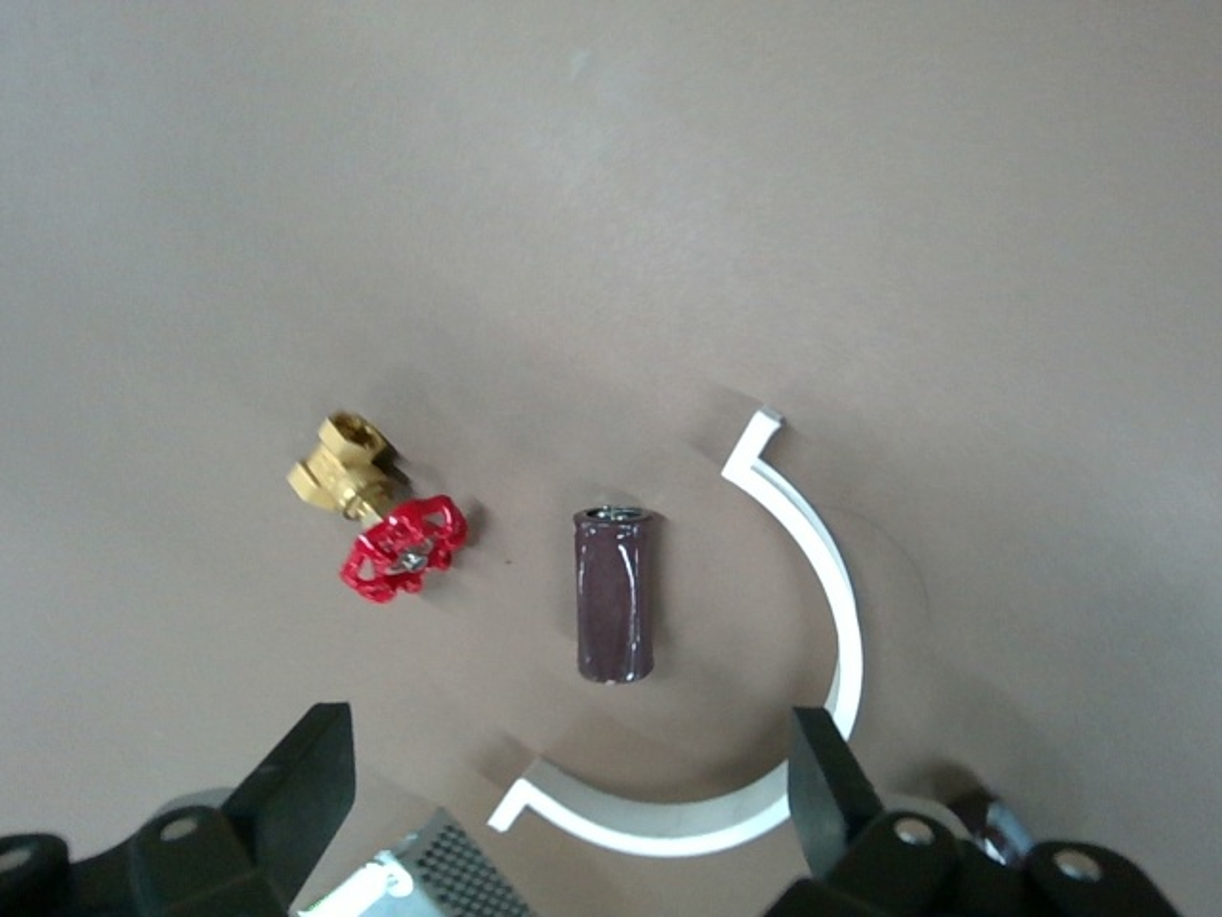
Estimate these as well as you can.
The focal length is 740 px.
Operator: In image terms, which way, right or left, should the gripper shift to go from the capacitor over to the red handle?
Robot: left
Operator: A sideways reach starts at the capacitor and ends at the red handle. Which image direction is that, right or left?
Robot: left
